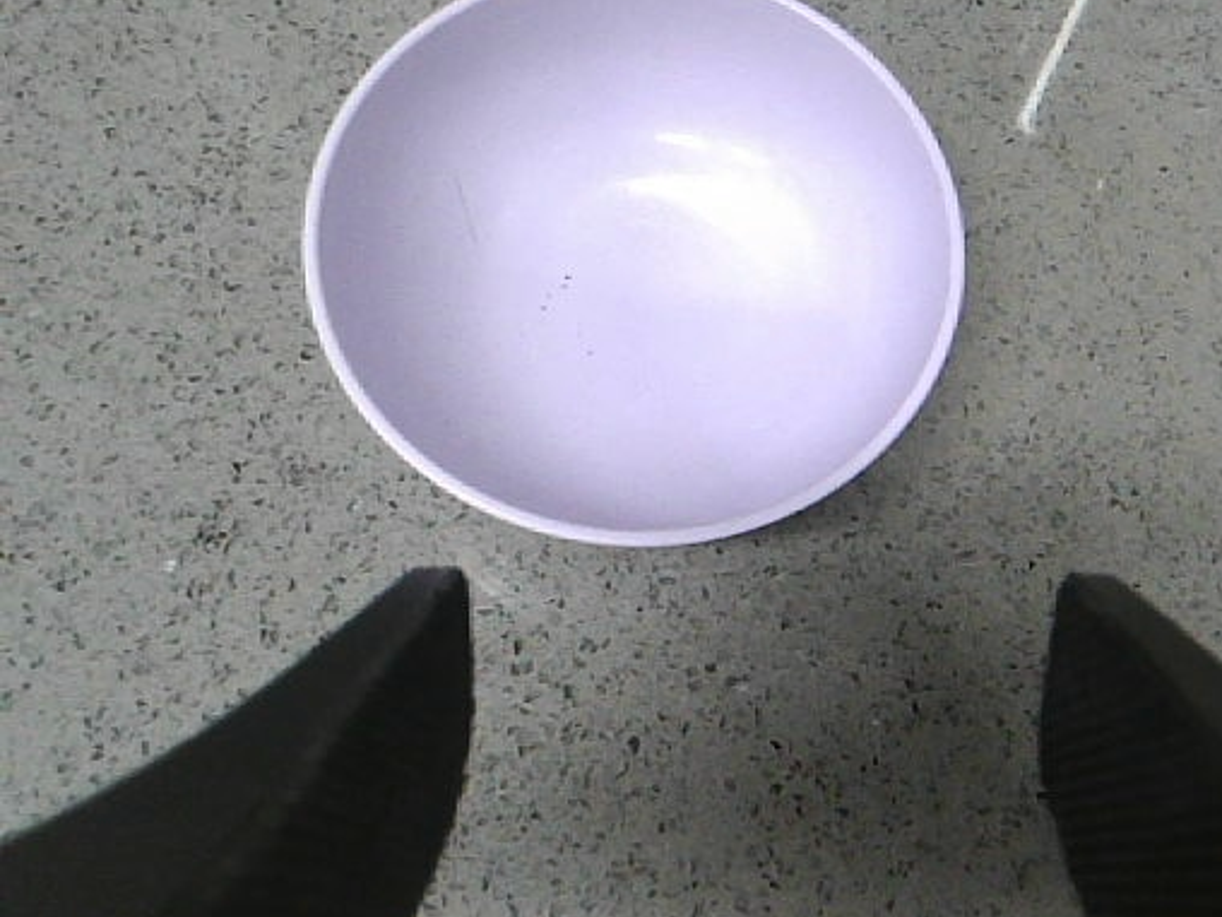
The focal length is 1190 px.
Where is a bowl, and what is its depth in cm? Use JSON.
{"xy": [633, 220], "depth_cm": 29.5}
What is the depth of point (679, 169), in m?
0.30
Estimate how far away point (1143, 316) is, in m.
0.32
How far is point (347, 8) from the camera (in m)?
0.32
